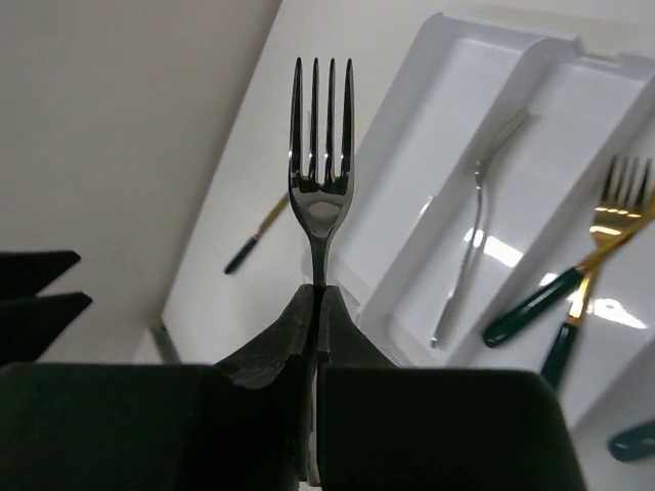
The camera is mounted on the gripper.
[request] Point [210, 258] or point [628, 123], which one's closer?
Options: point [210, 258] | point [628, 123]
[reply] point [628, 123]
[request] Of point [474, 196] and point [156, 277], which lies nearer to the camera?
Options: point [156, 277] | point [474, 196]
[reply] point [474, 196]
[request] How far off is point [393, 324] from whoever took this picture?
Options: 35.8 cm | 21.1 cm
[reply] 35.8 cm
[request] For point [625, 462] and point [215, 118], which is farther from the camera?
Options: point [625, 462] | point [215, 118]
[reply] point [215, 118]
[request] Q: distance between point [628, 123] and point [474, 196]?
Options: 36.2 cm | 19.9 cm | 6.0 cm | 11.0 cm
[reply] 11.0 cm
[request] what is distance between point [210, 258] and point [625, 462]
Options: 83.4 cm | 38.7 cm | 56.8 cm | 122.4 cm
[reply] 56.8 cm
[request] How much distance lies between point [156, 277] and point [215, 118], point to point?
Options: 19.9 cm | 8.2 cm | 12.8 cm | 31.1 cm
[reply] 31.1 cm
